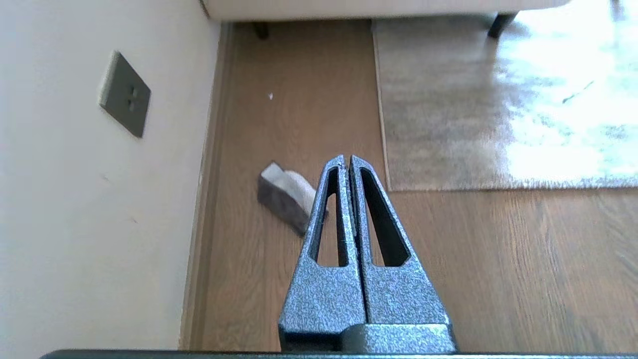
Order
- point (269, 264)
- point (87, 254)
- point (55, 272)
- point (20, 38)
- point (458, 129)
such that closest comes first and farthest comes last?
1. point (20, 38)
2. point (55, 272)
3. point (87, 254)
4. point (269, 264)
5. point (458, 129)

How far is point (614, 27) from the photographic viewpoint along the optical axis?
90.1 cm

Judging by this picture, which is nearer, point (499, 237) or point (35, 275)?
point (35, 275)

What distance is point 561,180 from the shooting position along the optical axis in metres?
0.746

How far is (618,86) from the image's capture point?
0.832 meters

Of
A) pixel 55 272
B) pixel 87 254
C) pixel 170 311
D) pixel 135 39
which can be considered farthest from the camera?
pixel 170 311

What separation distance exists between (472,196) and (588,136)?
33.7cm

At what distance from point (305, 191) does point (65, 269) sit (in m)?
0.453

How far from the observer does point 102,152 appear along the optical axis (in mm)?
388

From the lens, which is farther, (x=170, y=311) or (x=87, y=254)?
(x=170, y=311)

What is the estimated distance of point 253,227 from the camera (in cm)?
73.4

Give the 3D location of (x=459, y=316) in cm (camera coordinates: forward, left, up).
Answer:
(65.8, -28.7, -26.7)

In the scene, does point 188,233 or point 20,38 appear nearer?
point 20,38

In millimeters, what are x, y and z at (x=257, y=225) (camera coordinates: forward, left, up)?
(736, 138, -91)

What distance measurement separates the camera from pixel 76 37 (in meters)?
0.350

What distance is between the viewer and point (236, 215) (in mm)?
744

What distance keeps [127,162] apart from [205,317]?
0.380m

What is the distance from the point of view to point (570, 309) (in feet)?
2.153

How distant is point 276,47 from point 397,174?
495mm

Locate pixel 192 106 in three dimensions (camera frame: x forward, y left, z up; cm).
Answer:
(65.9, 25.5, 16.0)

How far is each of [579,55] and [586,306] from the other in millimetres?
654

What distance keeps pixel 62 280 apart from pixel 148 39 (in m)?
0.360

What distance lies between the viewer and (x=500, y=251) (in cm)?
70.4
